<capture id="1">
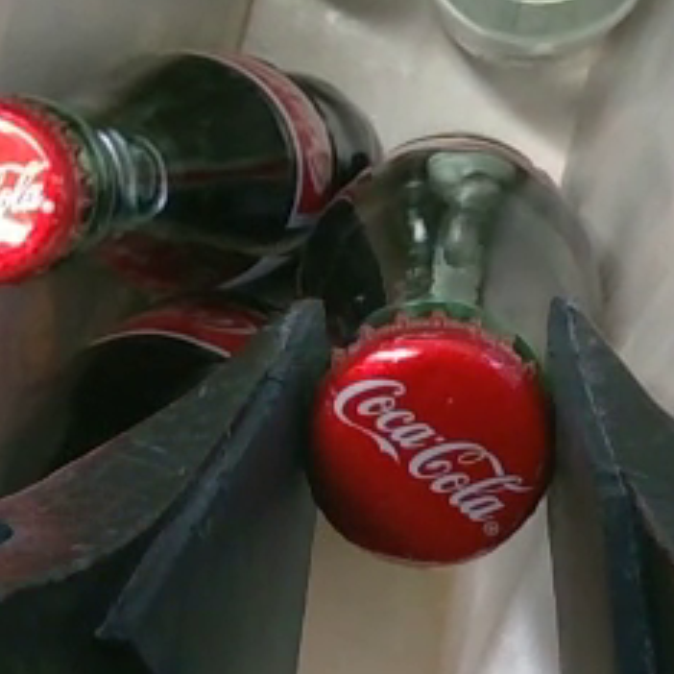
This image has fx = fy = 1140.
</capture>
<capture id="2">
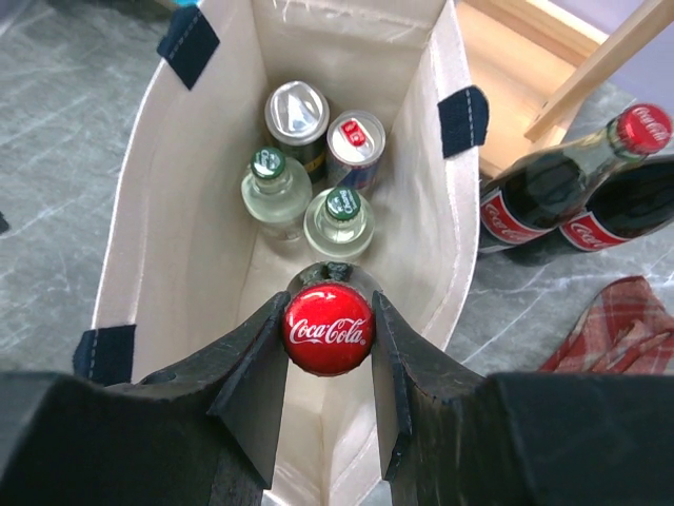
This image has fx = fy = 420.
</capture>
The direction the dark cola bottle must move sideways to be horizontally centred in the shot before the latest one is right.
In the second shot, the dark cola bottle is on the right.
